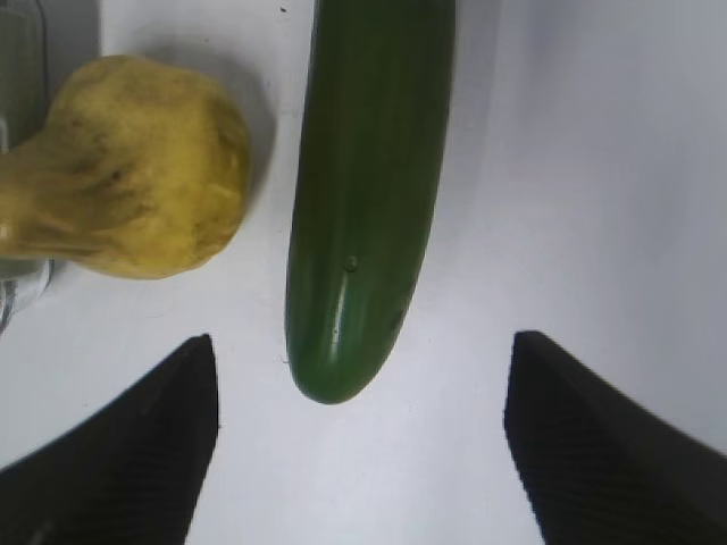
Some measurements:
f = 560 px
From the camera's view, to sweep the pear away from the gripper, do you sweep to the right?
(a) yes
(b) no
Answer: b
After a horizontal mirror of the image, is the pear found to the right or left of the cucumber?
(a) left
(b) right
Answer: b
